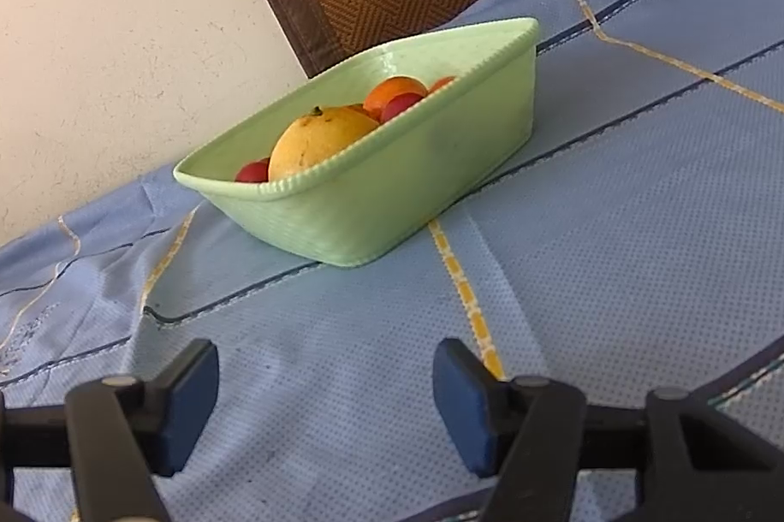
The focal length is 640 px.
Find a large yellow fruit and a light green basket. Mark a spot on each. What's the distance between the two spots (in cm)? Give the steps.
Large yellow fruit: at (320, 133), depth ≈ 28.1 cm
Light green basket: at (344, 210), depth ≈ 25.8 cm
Offset across the image ≈ 3.5 cm
Depth offset = 28.1 - 25.8 = 2.3 cm
Straight-line distance = sqrt(offset across the image^2 + depth offset^2) = sqrt(3.5^2 + 2.3^2) = 4.2 cm
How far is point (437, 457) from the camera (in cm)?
16.4
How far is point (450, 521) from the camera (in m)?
0.143
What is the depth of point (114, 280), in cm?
40.6
